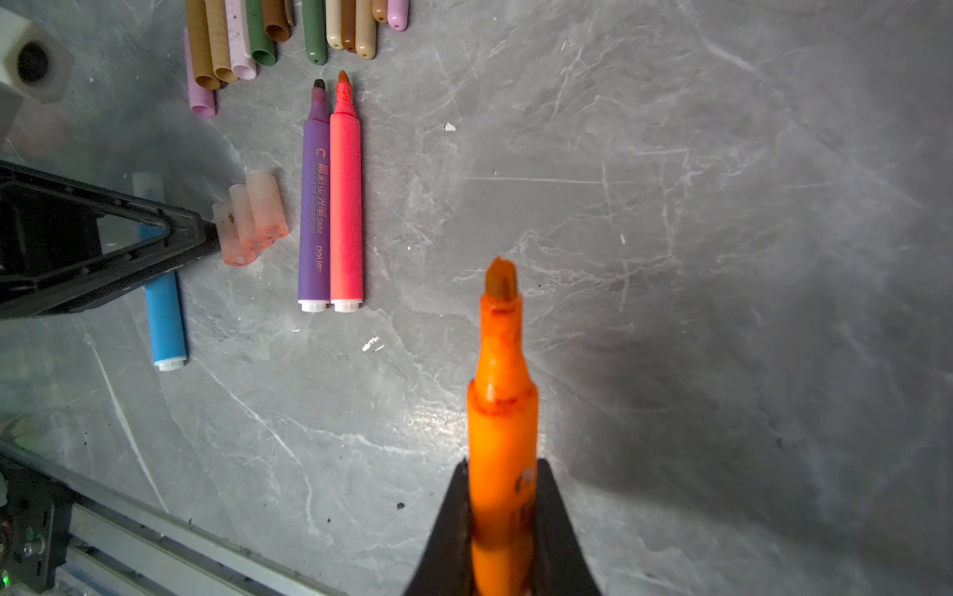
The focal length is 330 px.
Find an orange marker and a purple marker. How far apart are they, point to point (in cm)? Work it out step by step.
Orange marker: pixel (501, 394), depth: about 6.1 cm
Purple marker: pixel (315, 164), depth: about 18.1 cm
Gap across the image: about 12.8 cm
Depth gap = 18.1 - 6.1 = 12.0 cm
Total distance = sqrt(gap across the image^2 + depth gap^2) = sqrt(12.8^2 + 12.0^2) = 17.5 cm
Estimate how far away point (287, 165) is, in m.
0.206
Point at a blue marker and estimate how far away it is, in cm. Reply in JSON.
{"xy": [167, 332], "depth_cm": 22.0}
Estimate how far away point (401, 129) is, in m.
0.179
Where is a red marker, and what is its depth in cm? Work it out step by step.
Position in the image: (345, 127)
Opposite edges: (343, 71), (347, 312)
Apparent span = sqrt((347 - 343)^2 + (312 - 71)^2) = 241 px
Physical span: about 12.3 cm
Depth = focal length * physical span / apparent span = 330 * 12.3 / 241 = 16.8 cm
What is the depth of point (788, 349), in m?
0.120
